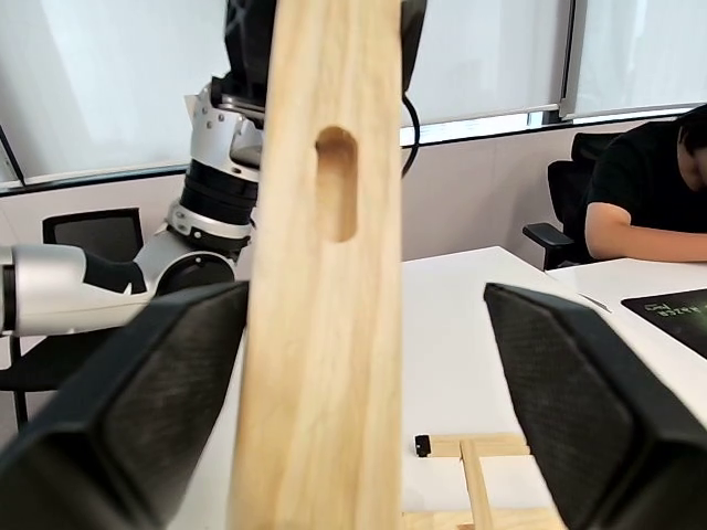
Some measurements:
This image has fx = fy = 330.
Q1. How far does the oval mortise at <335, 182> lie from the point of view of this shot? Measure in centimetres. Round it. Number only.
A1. 9

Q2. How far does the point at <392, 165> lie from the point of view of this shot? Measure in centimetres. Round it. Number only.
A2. 9

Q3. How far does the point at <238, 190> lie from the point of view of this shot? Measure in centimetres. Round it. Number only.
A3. 29

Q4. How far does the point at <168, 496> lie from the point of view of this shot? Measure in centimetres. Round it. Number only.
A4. 6

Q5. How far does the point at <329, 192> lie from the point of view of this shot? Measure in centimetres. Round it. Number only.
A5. 9

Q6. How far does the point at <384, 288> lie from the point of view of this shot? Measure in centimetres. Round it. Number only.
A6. 9

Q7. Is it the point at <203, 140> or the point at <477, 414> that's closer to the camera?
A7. point at <203, 140>

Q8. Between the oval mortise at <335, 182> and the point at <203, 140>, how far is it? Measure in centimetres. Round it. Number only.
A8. 23

